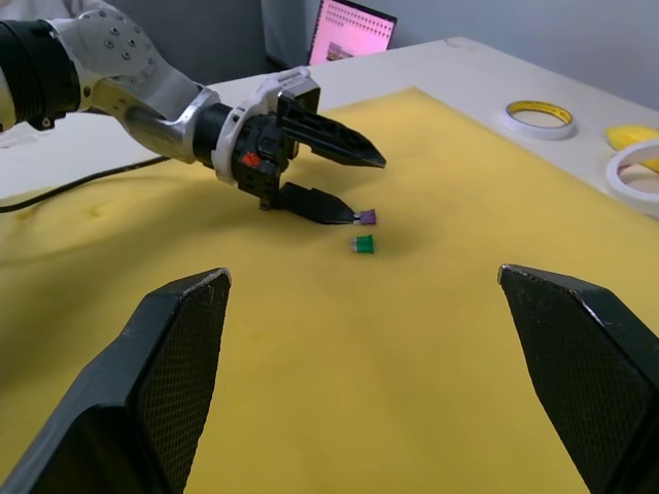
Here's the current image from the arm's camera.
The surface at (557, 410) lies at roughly 3in from the camera.
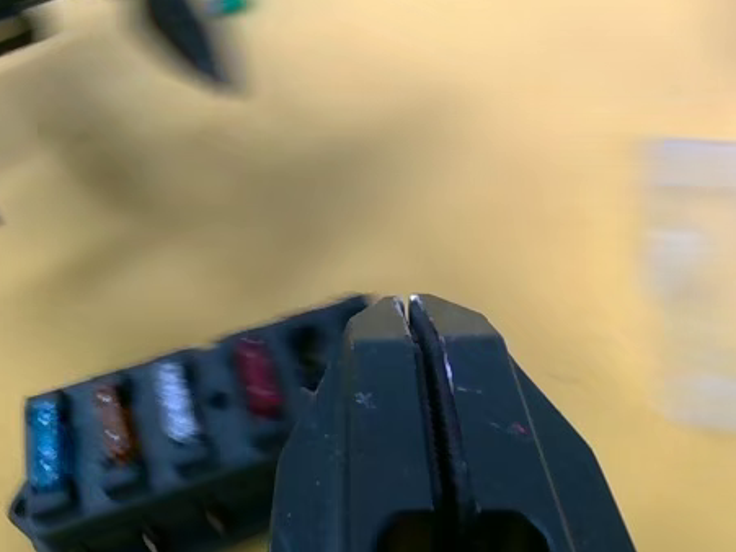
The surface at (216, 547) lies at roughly 6in from the camera.
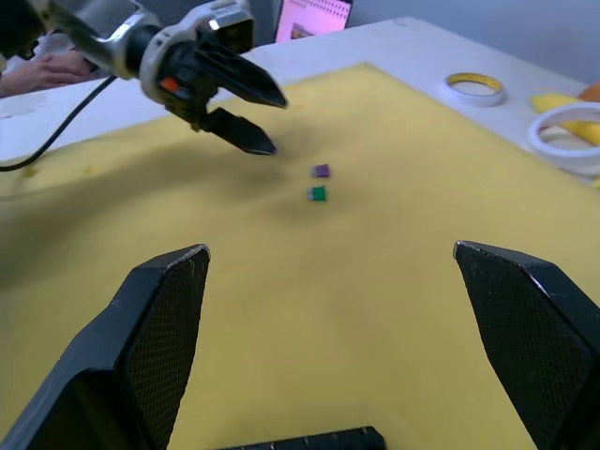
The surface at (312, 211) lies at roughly 12in from the camera.
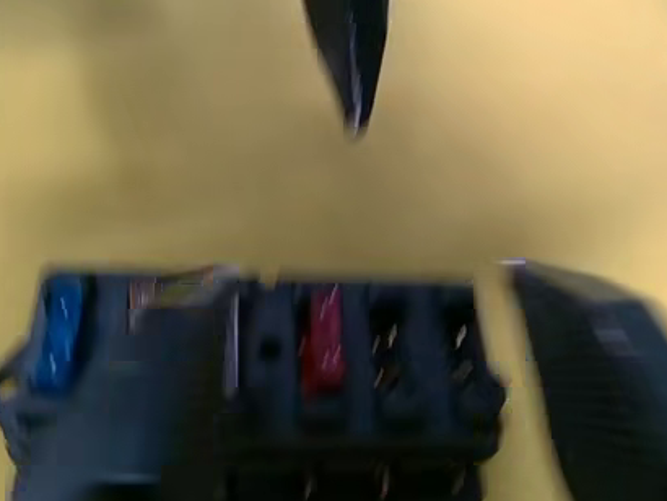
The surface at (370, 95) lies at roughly 5in from the camera.
